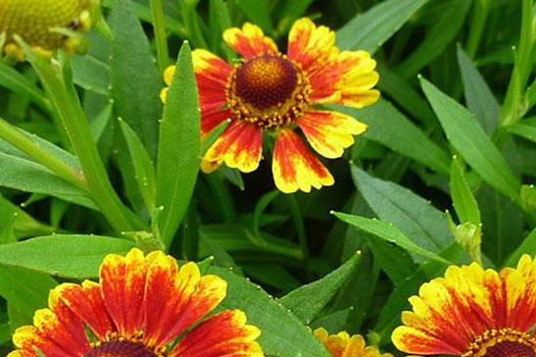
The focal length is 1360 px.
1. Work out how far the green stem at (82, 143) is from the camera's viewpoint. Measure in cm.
I'd estimate 26.9cm.
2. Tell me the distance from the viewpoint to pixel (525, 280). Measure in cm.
27.4cm, roughly.
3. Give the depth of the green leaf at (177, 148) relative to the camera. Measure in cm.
Roughly 28.2cm.
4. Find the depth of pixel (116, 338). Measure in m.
Looks like 0.262m.
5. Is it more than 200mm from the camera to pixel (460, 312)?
yep
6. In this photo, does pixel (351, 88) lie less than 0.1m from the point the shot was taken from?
nope
